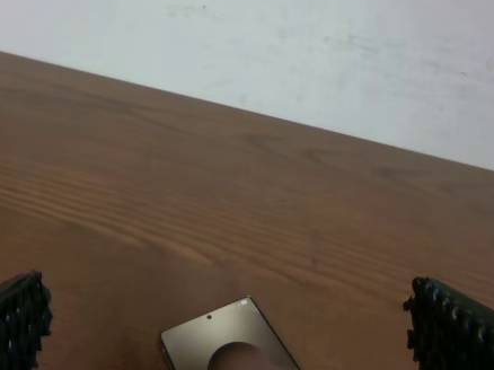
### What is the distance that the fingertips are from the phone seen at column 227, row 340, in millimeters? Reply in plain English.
Straight-line range from the fingertips to the phone seen at column 227, row 340: 181mm.

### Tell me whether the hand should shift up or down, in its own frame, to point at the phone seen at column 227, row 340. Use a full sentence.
To aim directly at the phone seen at column 227, row 340, the end effector must shift, in its own frame, down.

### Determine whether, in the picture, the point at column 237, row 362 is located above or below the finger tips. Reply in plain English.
The point at column 237, row 362 appears below the finger tips in the picture.

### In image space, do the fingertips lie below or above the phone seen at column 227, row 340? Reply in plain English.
The fingertips appear above the phone seen at column 227, row 340 in the picture.

